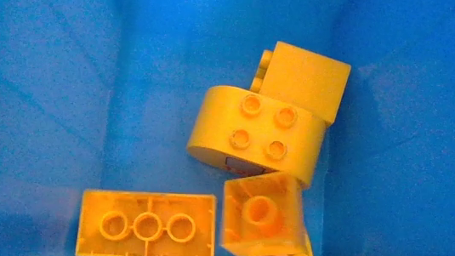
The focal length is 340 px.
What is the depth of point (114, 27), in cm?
18.2
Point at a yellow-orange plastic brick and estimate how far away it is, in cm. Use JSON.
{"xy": [124, 225], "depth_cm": 15.5}
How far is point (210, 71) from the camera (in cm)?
19.4
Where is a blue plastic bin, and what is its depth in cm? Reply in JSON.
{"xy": [71, 76], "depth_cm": 14.1}
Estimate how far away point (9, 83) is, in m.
0.100
